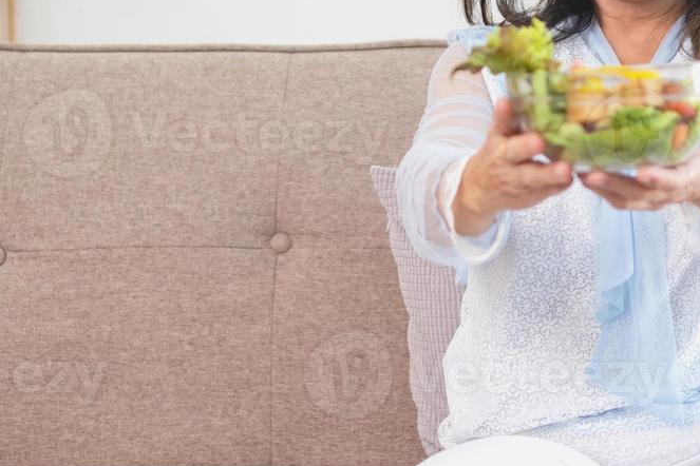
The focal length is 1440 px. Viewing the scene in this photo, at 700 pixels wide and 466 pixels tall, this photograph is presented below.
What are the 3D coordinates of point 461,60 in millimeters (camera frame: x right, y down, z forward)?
(124, -191, 1580)

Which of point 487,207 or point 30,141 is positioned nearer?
point 487,207

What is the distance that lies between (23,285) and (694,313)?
2.60ft

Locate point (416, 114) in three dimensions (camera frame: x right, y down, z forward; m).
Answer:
(0.08, -0.14, 1.74)

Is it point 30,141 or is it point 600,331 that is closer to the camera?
point 600,331

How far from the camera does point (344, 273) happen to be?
1.71m

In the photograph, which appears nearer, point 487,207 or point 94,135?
point 487,207

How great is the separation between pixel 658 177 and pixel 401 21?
257 cm

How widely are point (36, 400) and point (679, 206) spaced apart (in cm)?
78

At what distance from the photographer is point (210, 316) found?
1715mm

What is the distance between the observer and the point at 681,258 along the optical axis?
1.44 meters

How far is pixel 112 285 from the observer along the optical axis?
1726mm

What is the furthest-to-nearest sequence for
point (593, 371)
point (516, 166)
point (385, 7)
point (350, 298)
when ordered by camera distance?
1. point (385, 7)
2. point (350, 298)
3. point (593, 371)
4. point (516, 166)

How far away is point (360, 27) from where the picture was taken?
366 centimetres

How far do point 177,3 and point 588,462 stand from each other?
2.53m

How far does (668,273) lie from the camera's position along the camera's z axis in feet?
4.73

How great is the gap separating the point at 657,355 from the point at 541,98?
391 millimetres

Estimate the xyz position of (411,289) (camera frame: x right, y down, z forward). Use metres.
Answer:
(0.07, 0.06, 1.61)

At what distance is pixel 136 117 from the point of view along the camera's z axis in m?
1.77

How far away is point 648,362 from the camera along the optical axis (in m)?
1.38

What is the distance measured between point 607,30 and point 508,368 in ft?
1.41

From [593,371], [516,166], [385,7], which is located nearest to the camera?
[516,166]

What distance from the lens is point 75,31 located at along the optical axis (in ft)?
12.2
